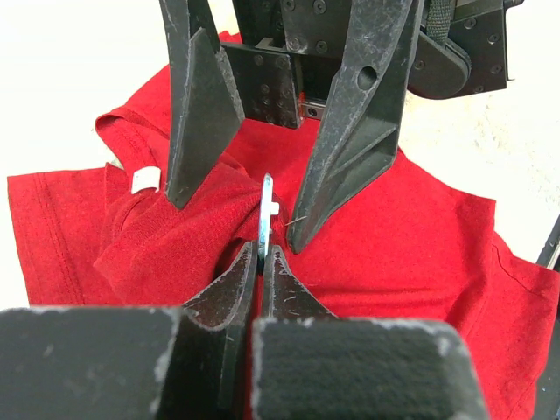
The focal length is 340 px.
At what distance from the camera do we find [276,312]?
0.078 metres

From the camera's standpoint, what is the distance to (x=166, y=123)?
30.4 centimetres

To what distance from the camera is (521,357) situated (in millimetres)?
356

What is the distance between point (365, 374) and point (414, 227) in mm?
374

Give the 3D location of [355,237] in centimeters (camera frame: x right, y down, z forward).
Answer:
(7.8, 2.6, 34.9)

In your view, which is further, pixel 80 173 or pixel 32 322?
pixel 80 173

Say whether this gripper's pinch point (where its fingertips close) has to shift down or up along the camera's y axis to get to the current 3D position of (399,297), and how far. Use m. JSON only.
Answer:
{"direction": "down", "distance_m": 0.066}

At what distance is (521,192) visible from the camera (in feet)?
1.522

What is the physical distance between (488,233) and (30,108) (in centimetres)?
47.2

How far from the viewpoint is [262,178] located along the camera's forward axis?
33.6 cm

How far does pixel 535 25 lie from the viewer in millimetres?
542

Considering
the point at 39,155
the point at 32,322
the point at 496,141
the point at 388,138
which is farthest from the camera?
the point at 496,141

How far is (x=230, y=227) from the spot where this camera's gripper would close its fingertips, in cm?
4.5

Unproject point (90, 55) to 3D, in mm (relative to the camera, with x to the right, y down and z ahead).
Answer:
(-184, -153, 331)

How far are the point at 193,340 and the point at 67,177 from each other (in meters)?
0.295

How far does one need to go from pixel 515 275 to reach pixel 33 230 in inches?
19.36

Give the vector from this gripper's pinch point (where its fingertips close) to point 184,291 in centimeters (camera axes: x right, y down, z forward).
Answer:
(-4.6, 2.6, 3.8)

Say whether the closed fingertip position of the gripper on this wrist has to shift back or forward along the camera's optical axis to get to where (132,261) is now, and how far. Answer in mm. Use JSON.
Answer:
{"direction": "forward", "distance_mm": 45}

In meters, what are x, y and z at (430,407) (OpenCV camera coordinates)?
(0.013, 0.016, 0.028)

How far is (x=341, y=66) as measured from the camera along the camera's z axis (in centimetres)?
13.1

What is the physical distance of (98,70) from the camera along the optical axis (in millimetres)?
328

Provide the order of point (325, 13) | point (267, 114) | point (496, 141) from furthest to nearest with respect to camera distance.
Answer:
point (496, 141)
point (267, 114)
point (325, 13)

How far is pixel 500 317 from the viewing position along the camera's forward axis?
0.370m

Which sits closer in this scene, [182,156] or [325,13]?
[325,13]

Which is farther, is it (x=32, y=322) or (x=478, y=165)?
(x=478, y=165)

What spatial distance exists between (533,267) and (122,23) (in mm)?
538

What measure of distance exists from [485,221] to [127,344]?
1.407 ft
